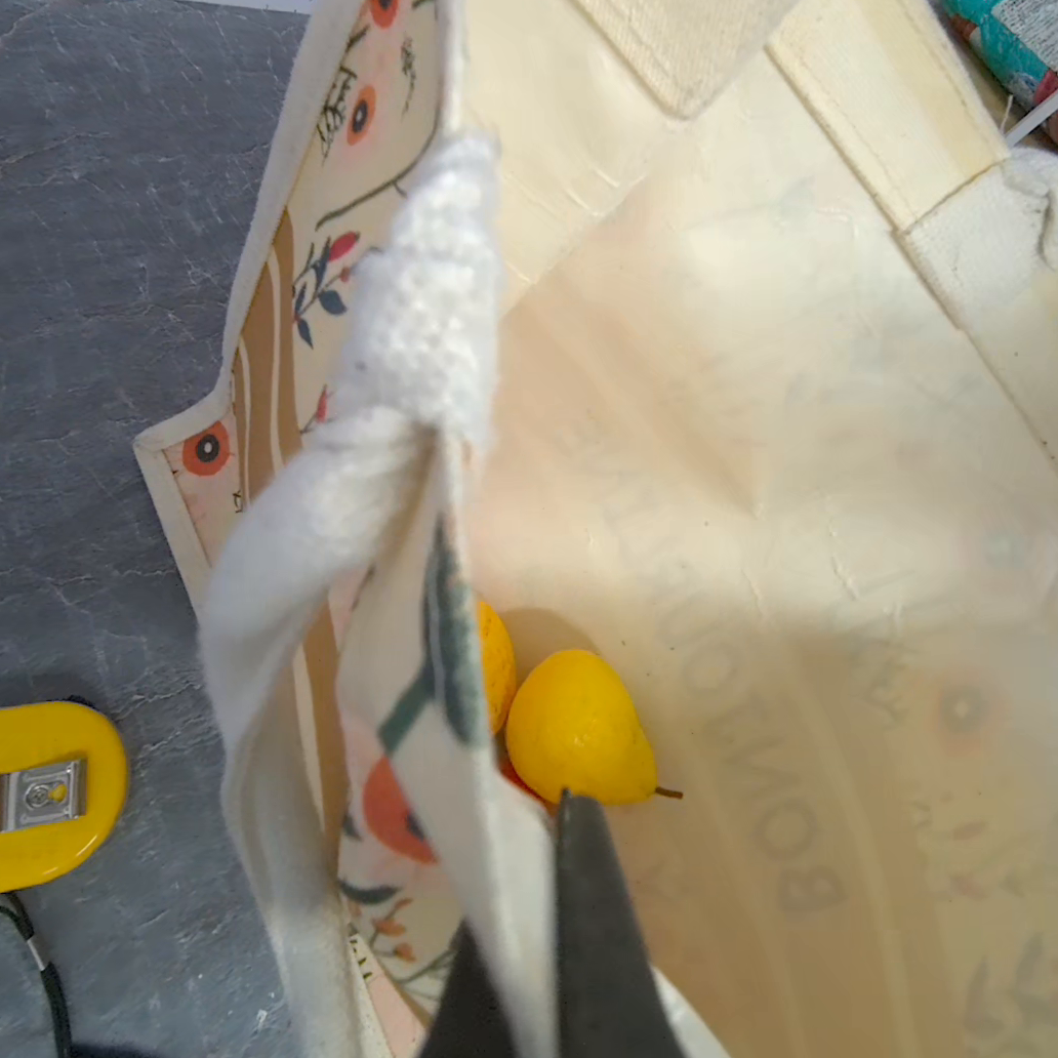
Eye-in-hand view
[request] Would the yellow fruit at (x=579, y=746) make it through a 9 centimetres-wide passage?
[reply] yes
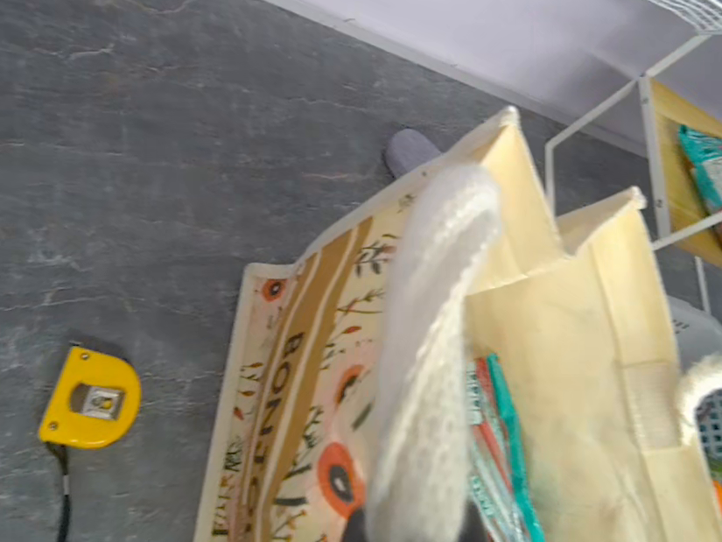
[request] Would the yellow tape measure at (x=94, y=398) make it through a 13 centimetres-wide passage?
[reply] yes
